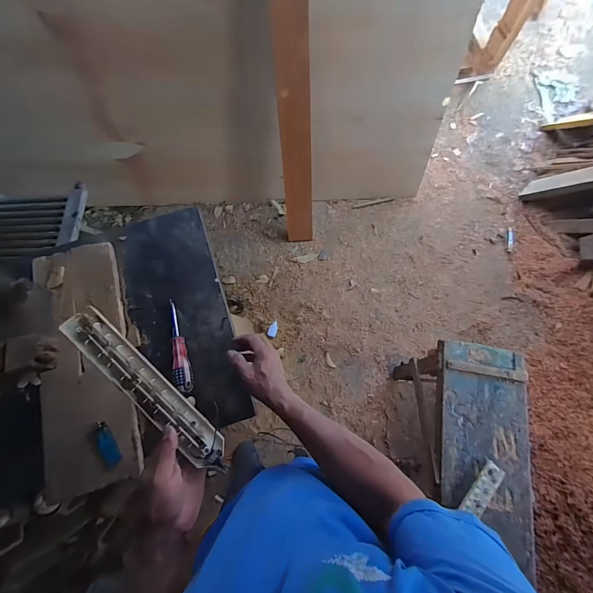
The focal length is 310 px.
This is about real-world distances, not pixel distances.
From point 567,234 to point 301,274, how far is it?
140.4 centimetres

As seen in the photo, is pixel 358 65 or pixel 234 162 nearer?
pixel 358 65

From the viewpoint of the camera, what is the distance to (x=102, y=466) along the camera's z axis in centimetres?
58.8

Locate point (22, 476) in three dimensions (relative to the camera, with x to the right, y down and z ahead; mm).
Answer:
(-1152, 758, 1295)

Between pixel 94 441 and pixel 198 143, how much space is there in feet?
5.07

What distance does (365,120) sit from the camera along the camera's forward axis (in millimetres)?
1397

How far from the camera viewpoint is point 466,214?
1.71 metres

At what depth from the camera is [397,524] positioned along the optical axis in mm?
349

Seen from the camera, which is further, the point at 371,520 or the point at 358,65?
the point at 358,65

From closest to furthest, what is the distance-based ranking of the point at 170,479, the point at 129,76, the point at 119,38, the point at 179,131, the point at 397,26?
1. the point at 170,479
2. the point at 397,26
3. the point at 119,38
4. the point at 129,76
5. the point at 179,131

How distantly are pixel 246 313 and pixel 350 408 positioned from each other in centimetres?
68.9

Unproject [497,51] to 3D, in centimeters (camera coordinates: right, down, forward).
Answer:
(122.1, -148.9, 186.8)

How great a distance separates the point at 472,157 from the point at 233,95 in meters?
1.42

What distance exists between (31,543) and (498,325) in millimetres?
2317

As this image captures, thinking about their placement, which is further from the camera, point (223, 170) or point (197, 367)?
point (223, 170)

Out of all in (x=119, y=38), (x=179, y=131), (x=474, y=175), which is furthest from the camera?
(x=474, y=175)

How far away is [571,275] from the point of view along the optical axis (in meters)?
1.55

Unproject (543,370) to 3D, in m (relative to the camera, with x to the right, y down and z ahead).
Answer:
(1.117, 0.336, 1.393)

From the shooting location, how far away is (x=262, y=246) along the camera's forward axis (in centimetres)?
167.7

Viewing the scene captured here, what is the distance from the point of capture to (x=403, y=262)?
5.315ft

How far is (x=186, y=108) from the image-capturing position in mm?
1561

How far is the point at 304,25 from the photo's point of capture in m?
0.99

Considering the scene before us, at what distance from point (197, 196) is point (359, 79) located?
1.03 metres
